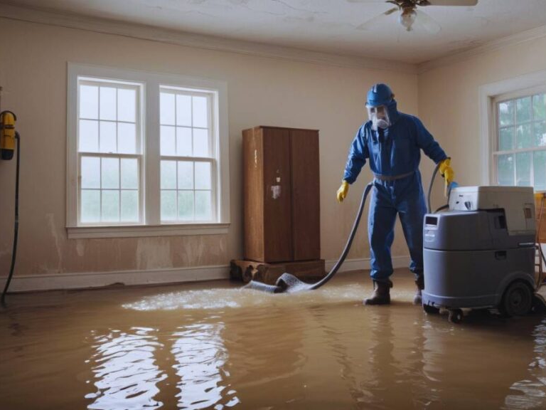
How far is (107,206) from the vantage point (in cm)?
542

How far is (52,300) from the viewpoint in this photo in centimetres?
452

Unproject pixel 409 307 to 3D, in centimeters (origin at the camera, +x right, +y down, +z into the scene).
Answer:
(108, 81, 402)

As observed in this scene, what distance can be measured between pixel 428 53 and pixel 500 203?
153 inches

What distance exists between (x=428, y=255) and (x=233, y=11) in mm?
3185

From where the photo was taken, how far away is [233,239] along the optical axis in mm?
5994

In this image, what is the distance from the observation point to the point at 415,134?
4.11m

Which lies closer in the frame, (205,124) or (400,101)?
(205,124)

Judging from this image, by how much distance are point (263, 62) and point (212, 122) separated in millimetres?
1011

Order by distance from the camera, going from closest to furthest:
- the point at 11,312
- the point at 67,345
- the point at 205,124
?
the point at 67,345
the point at 11,312
the point at 205,124

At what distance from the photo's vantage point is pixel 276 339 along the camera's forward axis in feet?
10.1

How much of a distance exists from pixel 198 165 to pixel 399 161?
8.56 feet

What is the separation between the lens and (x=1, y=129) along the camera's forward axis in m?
4.81

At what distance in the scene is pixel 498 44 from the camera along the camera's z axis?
6135 millimetres

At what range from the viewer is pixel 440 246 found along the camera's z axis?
11.1 ft

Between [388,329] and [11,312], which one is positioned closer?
[388,329]

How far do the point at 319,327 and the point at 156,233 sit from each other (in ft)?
9.00

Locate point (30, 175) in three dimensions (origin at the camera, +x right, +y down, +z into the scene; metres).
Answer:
(-2.38, -0.29, 5.06)

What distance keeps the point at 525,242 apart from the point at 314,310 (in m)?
1.59

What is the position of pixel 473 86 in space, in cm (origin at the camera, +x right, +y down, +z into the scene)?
(257, -152, 653)

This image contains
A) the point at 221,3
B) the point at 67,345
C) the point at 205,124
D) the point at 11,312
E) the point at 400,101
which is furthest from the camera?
the point at 400,101

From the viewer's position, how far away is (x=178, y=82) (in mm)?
5739
